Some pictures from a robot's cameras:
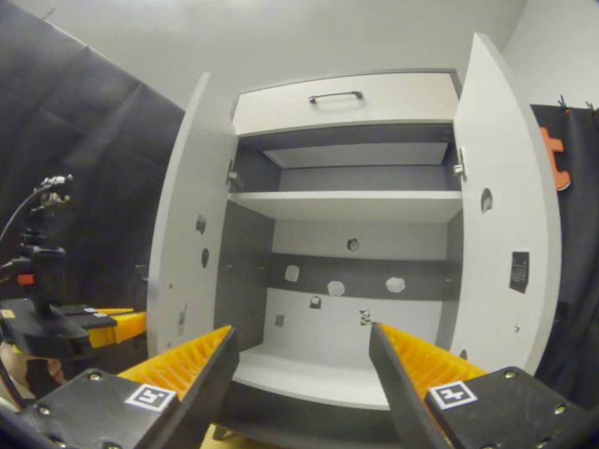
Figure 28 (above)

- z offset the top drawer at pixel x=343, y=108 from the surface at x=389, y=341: 0.368 metres
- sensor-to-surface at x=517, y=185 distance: 0.180 metres
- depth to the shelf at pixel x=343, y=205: 0.522 metres
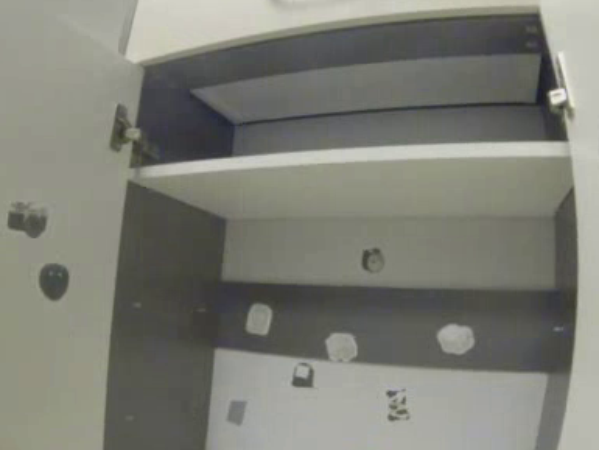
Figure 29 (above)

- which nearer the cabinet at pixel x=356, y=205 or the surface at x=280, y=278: The cabinet at pixel x=356, y=205
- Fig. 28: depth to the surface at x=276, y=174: 0.804 metres
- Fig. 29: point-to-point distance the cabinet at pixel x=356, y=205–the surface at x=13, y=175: 0.402 metres
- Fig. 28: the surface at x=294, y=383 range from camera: 0.477 metres
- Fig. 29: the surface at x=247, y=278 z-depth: 0.766 metres
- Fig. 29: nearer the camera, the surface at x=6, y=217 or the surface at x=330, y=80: The surface at x=6, y=217
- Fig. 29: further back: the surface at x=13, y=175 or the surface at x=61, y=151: The surface at x=61, y=151
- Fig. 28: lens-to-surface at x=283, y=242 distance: 0.793 metres
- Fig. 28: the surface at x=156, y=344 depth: 0.302 metres
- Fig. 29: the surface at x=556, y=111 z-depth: 0.394 metres
